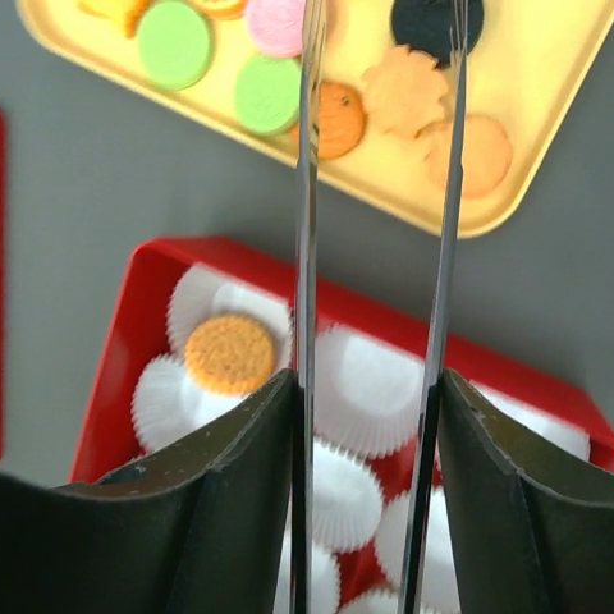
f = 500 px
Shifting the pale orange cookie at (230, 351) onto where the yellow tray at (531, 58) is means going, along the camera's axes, 157 millimetres right, 149 millimetres up and 25 millimetres back.
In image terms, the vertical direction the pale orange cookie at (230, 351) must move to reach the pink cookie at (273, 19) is up.
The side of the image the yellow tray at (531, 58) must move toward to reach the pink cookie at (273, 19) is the left.
